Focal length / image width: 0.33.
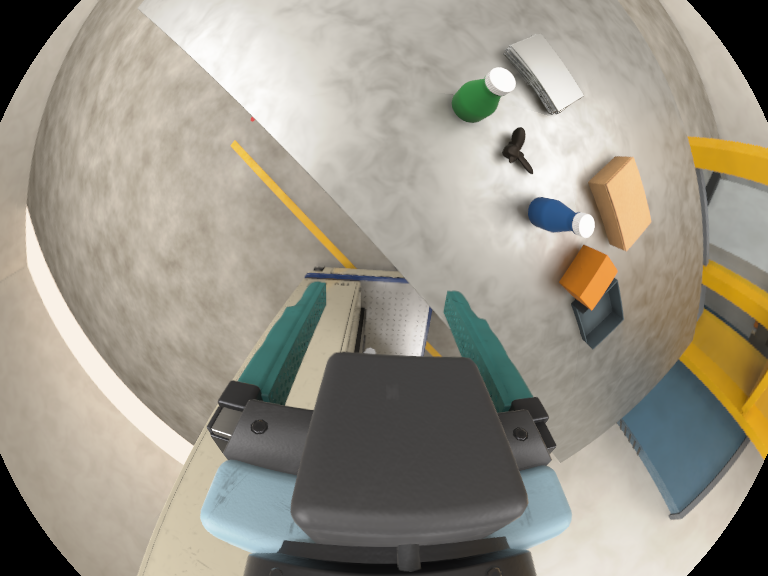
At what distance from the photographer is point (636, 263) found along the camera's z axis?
413 millimetres

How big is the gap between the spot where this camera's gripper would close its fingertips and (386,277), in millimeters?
934

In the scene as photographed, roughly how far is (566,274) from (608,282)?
0.095m

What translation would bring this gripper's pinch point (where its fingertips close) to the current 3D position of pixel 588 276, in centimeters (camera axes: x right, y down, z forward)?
(38.0, -2.8, 19.3)

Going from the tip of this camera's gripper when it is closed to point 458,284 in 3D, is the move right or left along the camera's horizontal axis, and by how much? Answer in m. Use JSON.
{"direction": "right", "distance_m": 0.131}

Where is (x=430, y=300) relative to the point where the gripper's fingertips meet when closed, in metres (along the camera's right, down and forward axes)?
(0.082, 0.016, 0.280)

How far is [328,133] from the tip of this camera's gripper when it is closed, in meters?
0.309

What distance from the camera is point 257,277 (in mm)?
1261

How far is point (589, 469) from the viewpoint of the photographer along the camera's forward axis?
1458 millimetres

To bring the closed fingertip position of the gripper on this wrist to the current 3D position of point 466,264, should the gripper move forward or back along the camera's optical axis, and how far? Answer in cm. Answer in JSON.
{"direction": "forward", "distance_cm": 25.2}

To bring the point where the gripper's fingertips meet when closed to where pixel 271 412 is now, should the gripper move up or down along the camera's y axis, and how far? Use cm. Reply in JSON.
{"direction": "down", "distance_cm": 2.6}

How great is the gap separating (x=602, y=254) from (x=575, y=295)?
0.098 metres

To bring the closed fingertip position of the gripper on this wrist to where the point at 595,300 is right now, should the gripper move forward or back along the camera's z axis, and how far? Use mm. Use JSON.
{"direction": "forward", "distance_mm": 200}

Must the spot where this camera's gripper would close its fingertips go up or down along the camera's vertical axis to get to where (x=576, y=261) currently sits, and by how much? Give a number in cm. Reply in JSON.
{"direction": "up", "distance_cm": 6.0}

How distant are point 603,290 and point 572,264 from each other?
0.086 meters

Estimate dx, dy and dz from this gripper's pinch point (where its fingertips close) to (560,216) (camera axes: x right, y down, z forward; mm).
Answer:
(261, -113, 132)

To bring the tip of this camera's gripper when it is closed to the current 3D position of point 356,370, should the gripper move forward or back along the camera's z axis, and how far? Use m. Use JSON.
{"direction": "back", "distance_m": 0.124}

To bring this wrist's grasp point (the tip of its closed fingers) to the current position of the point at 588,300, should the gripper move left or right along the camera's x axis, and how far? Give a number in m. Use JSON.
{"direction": "right", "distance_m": 0.387}

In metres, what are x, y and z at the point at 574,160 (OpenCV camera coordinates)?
(0.358, -0.240, 0.335)

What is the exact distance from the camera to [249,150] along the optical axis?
0.991m
